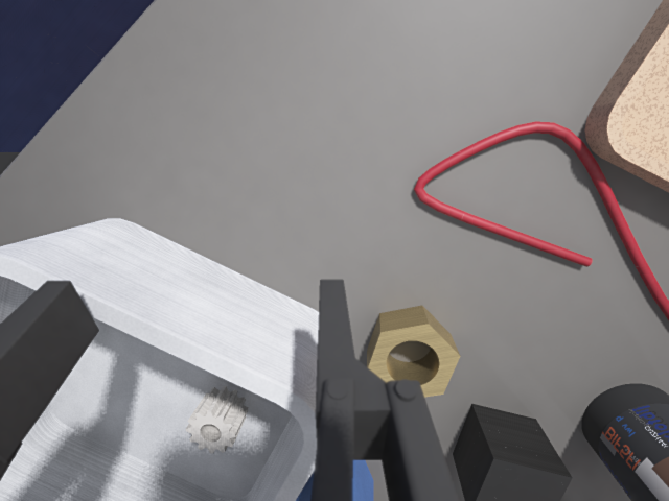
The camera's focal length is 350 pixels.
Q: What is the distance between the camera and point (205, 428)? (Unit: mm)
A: 192 mm
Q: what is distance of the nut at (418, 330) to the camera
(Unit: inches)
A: 6 in
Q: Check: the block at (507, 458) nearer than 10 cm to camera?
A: Nope
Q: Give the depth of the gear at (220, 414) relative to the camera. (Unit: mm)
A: 183 mm
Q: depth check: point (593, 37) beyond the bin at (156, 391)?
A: Nope
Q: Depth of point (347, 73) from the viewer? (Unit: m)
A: 0.15 m
